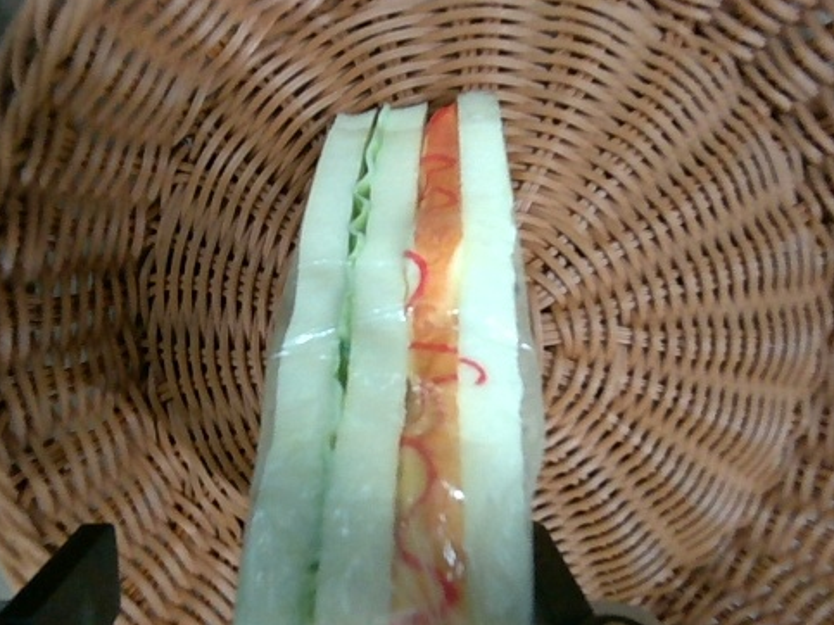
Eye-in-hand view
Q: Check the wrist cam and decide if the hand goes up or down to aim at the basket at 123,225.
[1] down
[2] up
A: 2
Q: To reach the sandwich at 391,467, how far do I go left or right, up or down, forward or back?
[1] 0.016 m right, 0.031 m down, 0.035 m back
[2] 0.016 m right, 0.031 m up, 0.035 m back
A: 2
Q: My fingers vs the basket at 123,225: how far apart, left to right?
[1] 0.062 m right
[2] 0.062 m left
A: 2
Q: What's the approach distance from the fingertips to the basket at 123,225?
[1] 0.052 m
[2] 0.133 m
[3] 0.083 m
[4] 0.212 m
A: 1
